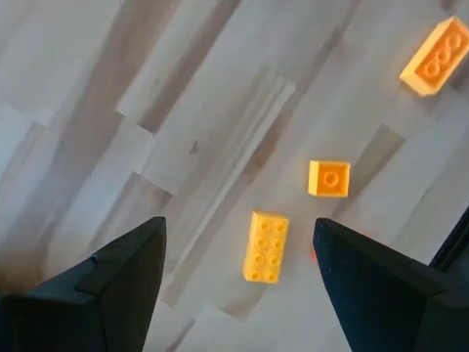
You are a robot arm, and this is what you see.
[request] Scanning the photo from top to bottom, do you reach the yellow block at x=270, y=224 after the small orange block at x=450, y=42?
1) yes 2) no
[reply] 1
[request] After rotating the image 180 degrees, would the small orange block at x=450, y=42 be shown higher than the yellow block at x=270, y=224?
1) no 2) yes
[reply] 1
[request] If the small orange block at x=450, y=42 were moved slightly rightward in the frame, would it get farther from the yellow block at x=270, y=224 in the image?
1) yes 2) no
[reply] 1
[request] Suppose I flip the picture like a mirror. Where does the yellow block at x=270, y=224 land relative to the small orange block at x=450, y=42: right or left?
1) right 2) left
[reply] 1
